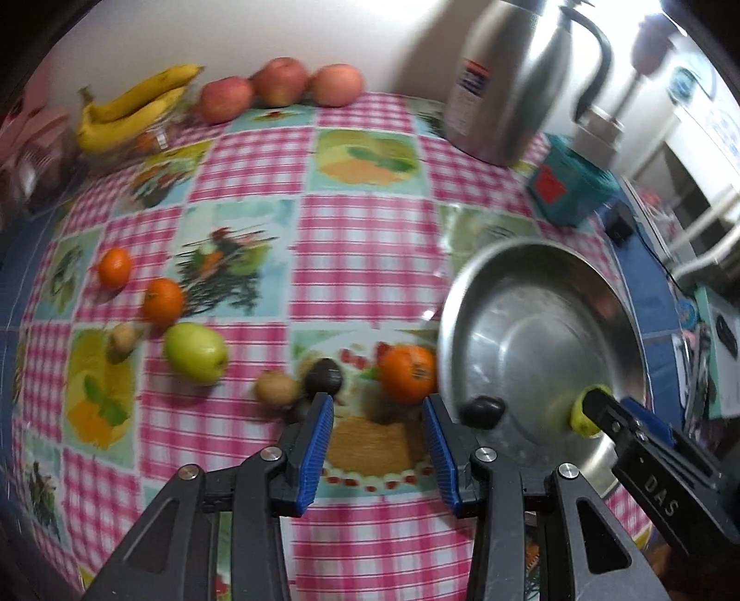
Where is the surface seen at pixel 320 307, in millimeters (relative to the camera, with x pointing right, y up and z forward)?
(-39, 13, 202)

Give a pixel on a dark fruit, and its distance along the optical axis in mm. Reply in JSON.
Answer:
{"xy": [323, 375], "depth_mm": 168}

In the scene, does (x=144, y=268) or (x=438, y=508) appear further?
(x=144, y=268)

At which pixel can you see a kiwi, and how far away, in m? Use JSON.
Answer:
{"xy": [277, 389], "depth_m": 0.159}

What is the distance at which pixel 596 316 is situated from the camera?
8.82 inches

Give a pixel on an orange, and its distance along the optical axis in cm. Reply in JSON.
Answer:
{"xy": [407, 372], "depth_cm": 16.3}

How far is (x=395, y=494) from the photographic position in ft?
0.539

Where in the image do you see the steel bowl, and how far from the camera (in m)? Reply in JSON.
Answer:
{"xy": [522, 277], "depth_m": 0.226}

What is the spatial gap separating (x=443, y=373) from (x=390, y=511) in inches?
3.92

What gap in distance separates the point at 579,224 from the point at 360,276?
0.951 ft

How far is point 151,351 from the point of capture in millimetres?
173

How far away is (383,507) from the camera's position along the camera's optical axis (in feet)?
0.526

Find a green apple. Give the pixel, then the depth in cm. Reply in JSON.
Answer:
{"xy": [197, 352], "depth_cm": 14.7}

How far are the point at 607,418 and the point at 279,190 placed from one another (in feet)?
1.024

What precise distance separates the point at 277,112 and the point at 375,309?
319 millimetres

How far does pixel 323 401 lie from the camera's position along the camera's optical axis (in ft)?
0.356

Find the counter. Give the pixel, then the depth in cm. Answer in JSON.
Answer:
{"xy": [259, 153], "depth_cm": 24.9}

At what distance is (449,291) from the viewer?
0.721 ft

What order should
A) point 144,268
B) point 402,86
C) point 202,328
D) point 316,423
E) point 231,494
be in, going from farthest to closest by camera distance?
point 402,86
point 144,268
point 202,328
point 316,423
point 231,494

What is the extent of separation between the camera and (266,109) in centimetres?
29.2

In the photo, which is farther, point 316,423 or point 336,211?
point 336,211

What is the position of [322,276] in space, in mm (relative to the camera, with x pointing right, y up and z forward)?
(-40, 37, 210)

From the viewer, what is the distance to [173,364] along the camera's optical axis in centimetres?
14.5
